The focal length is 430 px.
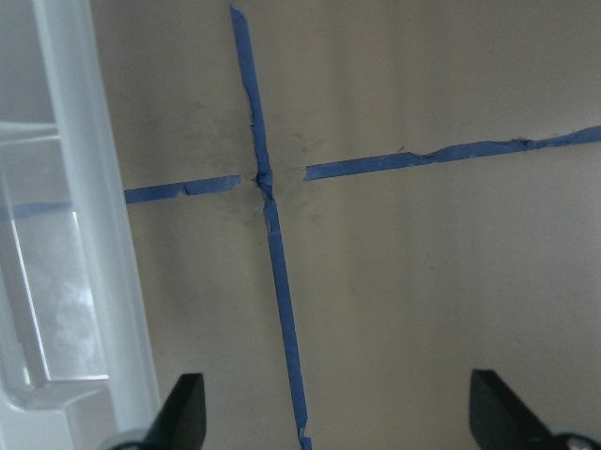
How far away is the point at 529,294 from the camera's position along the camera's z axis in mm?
310

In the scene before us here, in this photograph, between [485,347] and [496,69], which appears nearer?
[496,69]

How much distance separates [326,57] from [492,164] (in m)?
0.133

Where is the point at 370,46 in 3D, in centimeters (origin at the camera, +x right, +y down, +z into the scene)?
(4.2, -11.5, 28.3)

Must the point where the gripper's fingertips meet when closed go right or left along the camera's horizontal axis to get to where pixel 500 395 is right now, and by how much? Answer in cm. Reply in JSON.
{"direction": "right", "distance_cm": 4.6}

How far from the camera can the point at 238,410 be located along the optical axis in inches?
13.25

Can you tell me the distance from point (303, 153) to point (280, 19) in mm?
88

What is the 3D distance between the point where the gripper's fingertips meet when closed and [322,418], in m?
0.198

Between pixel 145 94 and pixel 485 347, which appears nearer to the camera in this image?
pixel 145 94

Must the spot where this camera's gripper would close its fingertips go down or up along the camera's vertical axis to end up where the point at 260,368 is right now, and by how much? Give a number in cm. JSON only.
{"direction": "down", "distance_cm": 5.2}

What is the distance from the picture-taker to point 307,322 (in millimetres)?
321

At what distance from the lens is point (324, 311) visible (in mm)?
319

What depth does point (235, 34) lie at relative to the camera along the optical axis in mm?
285

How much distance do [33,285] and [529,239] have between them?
14.30 inches

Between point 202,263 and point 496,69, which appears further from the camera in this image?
point 202,263

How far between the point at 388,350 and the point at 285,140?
6.73 inches

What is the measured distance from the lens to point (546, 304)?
12.25 inches

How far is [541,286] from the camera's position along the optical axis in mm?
309

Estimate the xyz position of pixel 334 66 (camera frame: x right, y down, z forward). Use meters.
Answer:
(0.019, -0.103, 0.286)

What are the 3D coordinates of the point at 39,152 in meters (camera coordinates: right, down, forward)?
(-0.188, -0.049, 0.306)

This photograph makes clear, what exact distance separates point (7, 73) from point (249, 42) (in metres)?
0.170

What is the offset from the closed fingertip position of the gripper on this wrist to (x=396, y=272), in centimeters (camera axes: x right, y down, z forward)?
(5.4, -2.4, 15.1)

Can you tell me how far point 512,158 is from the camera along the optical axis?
29.3 centimetres

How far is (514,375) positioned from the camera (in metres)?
0.322

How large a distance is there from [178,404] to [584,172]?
0.294 metres
